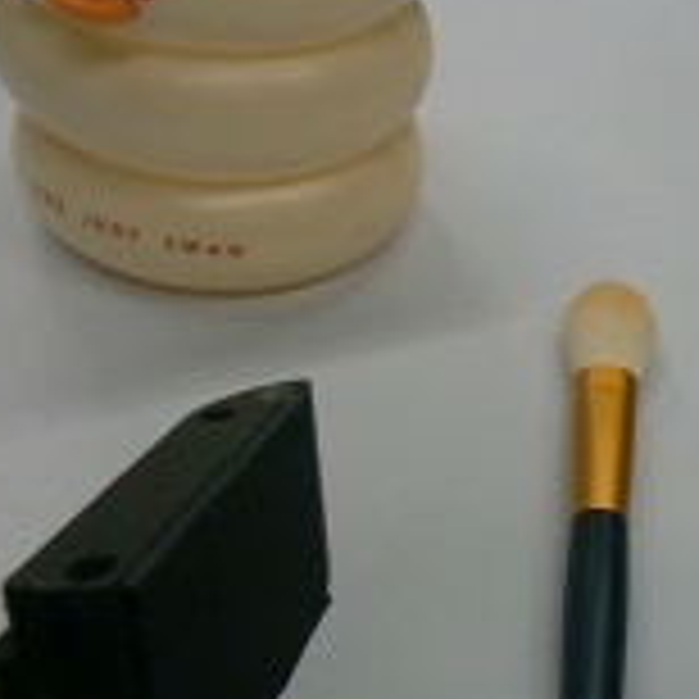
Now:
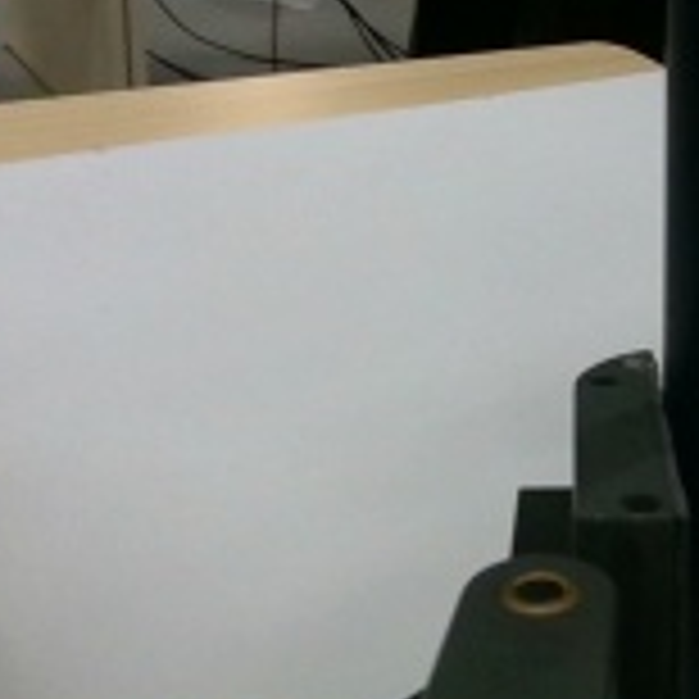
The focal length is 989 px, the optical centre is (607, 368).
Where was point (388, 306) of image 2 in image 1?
out of view
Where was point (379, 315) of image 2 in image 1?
out of view
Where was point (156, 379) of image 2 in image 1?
[535, 93]
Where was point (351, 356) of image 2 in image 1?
[683, 100]
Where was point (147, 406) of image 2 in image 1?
[530, 110]
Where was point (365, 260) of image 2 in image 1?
[688, 38]
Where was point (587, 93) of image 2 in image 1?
out of view
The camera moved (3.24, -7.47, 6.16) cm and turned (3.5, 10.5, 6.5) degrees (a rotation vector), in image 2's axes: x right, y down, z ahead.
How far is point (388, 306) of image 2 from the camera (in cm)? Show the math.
In image 1: out of view, so can't triangulate
Estimated depth ≈ 35.1 cm
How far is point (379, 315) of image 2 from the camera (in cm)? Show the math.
In image 1: out of view, so can't triangulate
Estimated depth ≈ 34.6 cm
